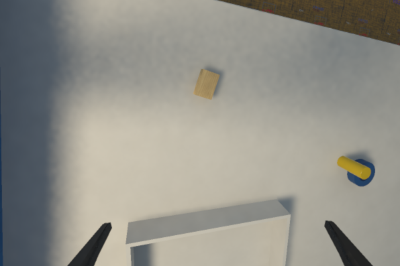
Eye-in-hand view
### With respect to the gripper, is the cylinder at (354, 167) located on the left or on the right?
right

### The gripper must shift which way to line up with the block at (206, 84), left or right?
Left, no doubt.

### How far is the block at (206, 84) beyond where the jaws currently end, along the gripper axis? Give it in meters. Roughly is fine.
Still 0.27 meters.

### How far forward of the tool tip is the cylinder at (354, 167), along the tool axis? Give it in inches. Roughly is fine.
I'd say 12 inches.

